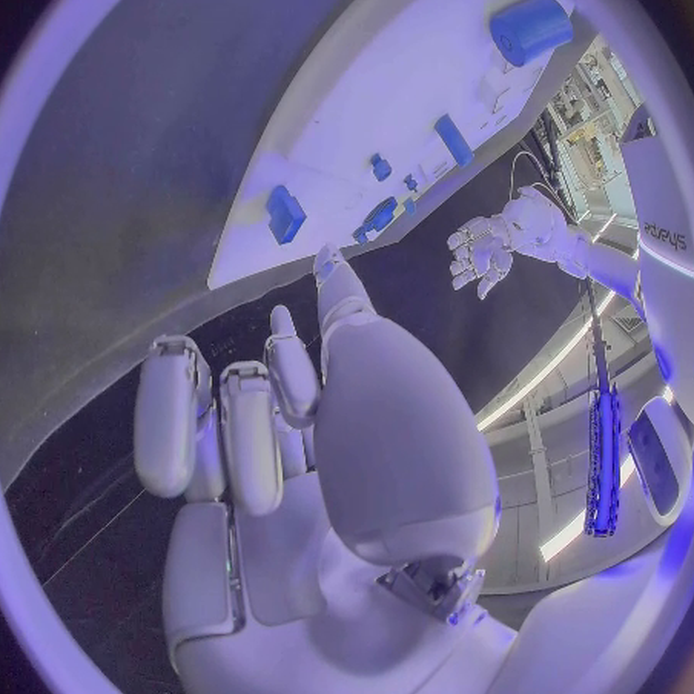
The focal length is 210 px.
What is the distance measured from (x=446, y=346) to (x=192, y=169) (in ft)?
4.39

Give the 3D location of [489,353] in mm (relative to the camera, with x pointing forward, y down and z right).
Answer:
(1155, 36, 917)

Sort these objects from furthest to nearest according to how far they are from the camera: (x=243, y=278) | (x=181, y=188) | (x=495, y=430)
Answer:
(x=495, y=430)
(x=243, y=278)
(x=181, y=188)

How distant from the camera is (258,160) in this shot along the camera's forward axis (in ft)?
0.28

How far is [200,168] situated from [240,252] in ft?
0.27

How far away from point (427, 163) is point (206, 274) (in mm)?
272

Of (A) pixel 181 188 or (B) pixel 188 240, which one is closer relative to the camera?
(A) pixel 181 188

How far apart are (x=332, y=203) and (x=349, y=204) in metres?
0.04

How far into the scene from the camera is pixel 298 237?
0.648ft

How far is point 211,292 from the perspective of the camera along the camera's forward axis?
0.16 m

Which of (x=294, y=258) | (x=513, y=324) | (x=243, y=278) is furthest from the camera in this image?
(x=513, y=324)

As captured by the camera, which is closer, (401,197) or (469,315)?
(401,197)

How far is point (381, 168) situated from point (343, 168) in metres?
0.03

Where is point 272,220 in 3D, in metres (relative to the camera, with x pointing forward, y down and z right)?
(0.117, -0.065, -0.047)

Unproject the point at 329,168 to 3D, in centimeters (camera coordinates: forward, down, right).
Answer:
(11.1, -9.0, -1.1)

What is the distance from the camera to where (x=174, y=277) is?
108 mm

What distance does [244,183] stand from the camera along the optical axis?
3.68 inches

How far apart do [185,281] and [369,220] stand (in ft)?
0.80

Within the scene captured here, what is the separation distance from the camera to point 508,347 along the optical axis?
1.12m

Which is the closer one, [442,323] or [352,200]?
[352,200]

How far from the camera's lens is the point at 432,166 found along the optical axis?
235 mm

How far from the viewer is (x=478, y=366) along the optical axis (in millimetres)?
1187

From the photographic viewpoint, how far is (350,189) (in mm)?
180
